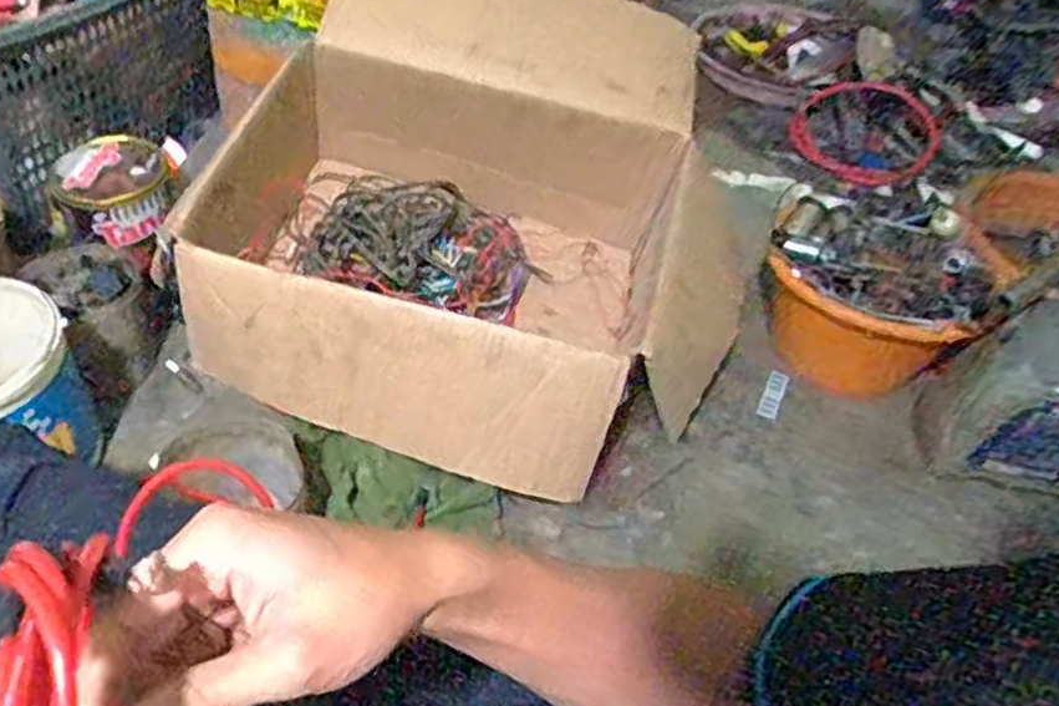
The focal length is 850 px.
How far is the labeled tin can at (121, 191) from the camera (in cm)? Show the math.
Opposite edges: (47, 192), (178, 192)
True size ≈ 17.6 cm
Apparent size = 178 - 47 = 131 px
Depth = focal length · true size / apparent size = 850 · 17.6 / 131 = 114.2 cm
